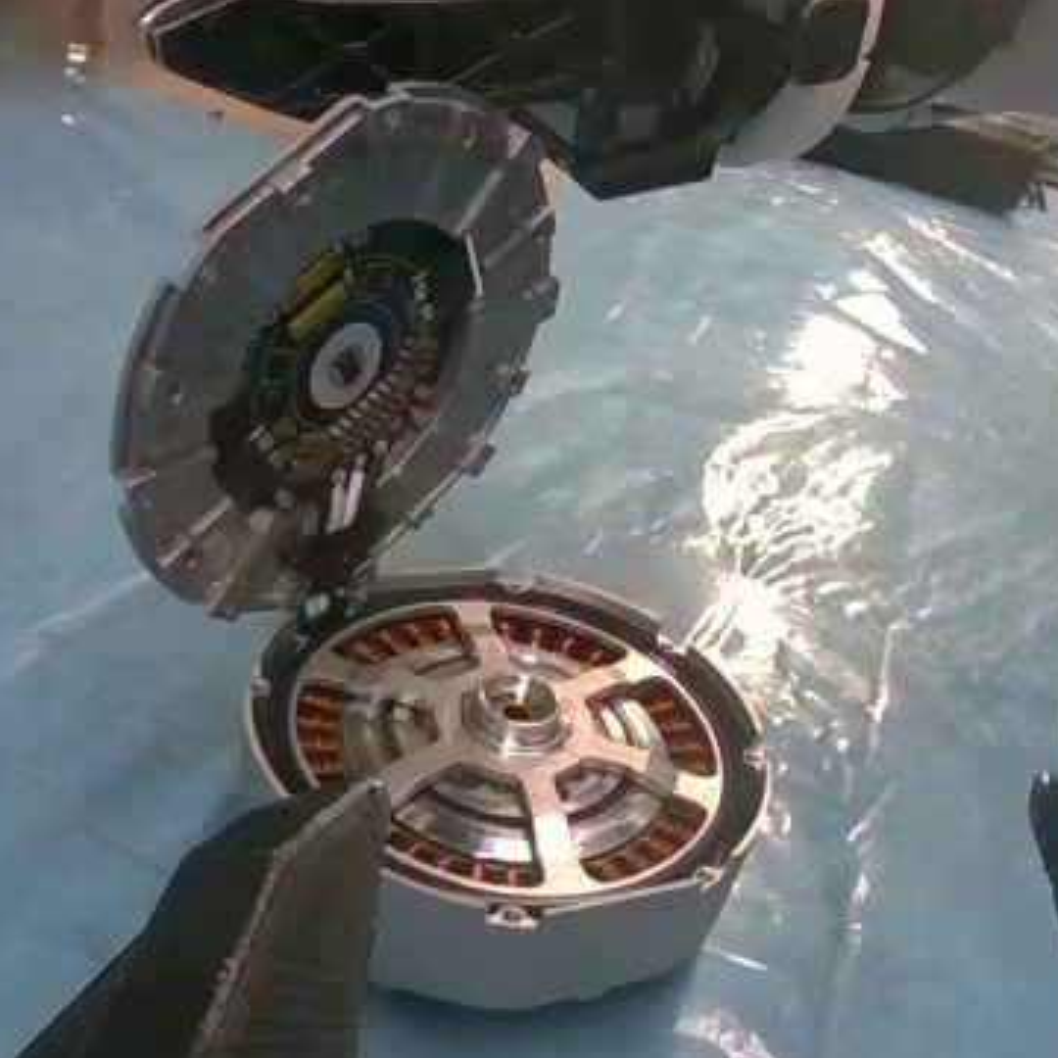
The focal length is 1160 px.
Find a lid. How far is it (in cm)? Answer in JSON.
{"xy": [327, 368], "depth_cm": 18.0}
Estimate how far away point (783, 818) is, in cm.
24.8
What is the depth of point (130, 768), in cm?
21.9
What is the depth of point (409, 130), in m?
0.160
